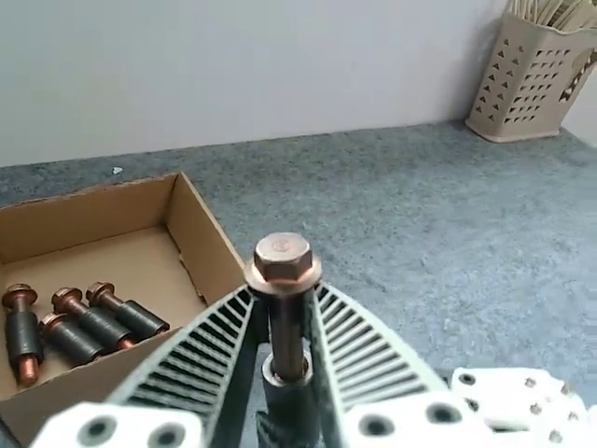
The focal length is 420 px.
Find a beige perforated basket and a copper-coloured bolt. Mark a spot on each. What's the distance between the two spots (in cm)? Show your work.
Beige perforated basket: pixel (533, 79), depth ~ 54.3 cm
Copper-coloured bolt: pixel (282, 262), depth ~ 11.1 cm
Offset across the image ~ 36.4 cm
Depth offset = 54.3 - 11.1 = 43.2 cm
Total distance = sqrt(offset across the image**2 + depth offset**2) = sqrt(36.4**2 + 43.2**2) = 56.5 cm
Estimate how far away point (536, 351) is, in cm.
32.6
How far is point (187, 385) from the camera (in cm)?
8.7
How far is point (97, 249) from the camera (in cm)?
34.3
